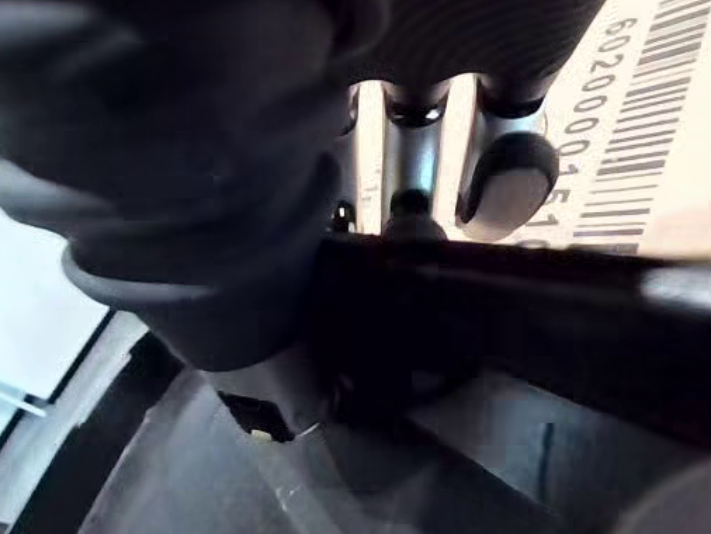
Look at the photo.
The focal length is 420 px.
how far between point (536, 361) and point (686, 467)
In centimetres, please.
2.8 cm.

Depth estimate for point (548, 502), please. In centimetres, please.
8.1 cm.

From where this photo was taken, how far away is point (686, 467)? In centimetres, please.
7.0 cm.

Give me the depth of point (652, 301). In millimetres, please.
60 mm.

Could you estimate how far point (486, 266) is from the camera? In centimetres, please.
7.0 cm.

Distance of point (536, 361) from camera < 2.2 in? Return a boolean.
False

